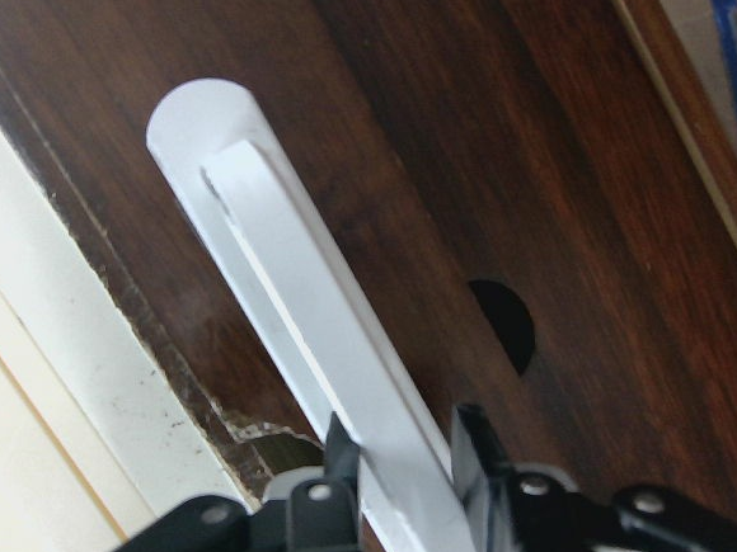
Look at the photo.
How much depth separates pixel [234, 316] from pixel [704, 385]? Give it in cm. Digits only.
5.0
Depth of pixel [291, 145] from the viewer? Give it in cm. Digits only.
16.7
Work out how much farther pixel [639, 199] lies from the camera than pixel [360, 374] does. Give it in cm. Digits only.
7.4
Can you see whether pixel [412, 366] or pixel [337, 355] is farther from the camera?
pixel [412, 366]
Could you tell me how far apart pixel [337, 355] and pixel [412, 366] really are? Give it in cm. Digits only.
4.5
